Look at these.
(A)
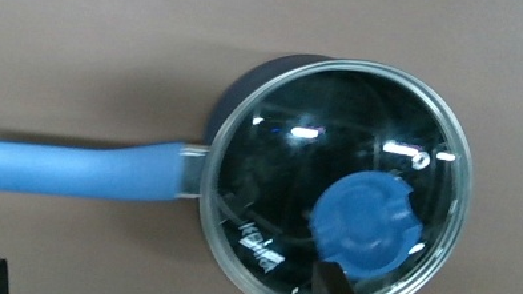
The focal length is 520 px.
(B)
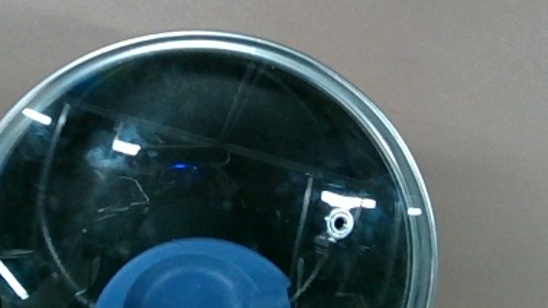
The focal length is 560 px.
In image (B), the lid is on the left.
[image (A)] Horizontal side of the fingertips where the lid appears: right
